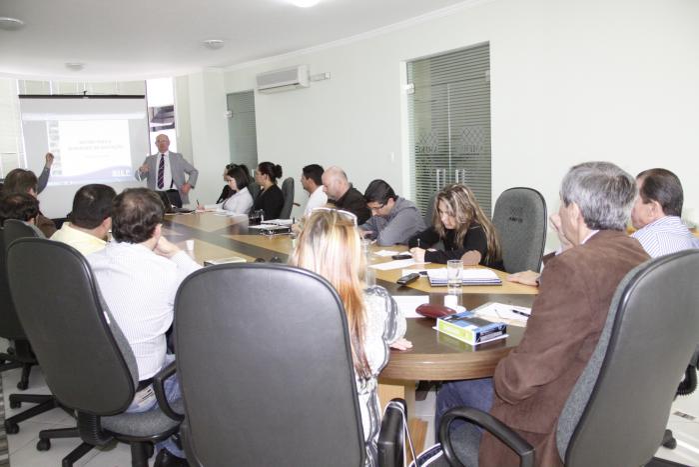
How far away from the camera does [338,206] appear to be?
16.5 feet

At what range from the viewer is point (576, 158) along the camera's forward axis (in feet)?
15.9

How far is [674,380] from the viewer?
1.46 metres

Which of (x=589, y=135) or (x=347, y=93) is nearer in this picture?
(x=589, y=135)

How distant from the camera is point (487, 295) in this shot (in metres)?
2.30

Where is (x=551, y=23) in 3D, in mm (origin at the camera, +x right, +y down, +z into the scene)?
(1699, -1762, 4871)

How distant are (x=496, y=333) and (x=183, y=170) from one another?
24.1 ft

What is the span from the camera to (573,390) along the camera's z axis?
4.43ft

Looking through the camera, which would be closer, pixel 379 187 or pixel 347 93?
pixel 379 187

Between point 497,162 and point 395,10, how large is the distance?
1.84 metres

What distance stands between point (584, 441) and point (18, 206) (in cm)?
322

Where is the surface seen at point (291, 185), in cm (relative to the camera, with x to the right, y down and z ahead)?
(-62, -51, 617)

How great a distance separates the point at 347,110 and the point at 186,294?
6.24m

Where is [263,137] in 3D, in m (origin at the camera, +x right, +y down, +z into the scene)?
(-1.32, -1.46, 8.84)

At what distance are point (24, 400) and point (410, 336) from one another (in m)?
2.37

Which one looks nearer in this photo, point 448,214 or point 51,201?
point 448,214

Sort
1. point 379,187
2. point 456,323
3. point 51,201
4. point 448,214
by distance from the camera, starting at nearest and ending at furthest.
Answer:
point 456,323
point 448,214
point 379,187
point 51,201

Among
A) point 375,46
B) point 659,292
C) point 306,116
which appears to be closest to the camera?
point 659,292

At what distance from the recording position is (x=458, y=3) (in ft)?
18.3

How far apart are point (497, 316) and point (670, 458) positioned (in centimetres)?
111

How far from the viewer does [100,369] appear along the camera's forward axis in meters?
1.84

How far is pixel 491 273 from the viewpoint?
2.60 m

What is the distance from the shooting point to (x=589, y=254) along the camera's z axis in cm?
142
